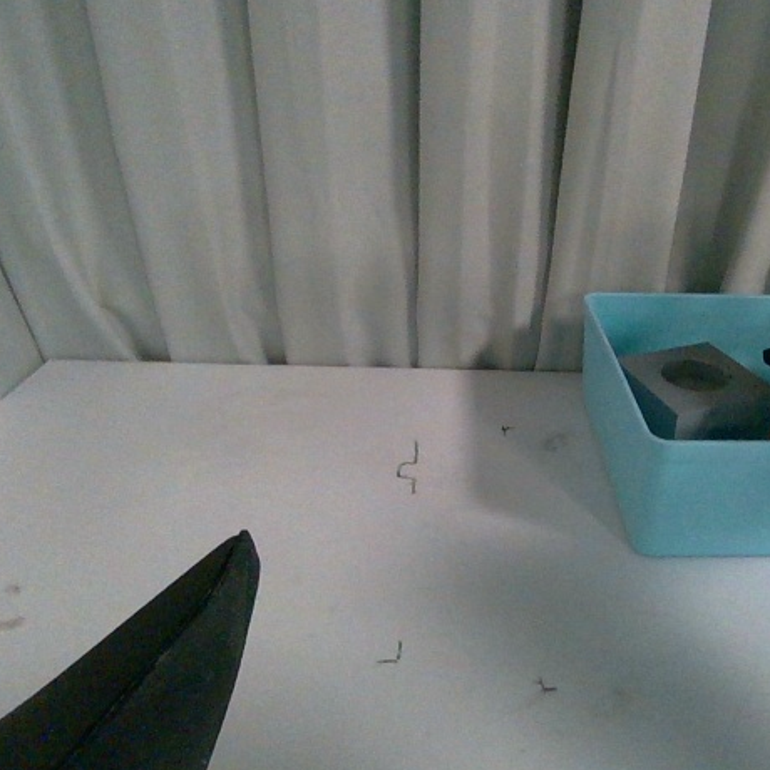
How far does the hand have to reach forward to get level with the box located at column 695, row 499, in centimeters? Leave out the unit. 26
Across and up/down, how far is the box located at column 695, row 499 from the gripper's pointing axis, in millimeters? 147 right, 201 down
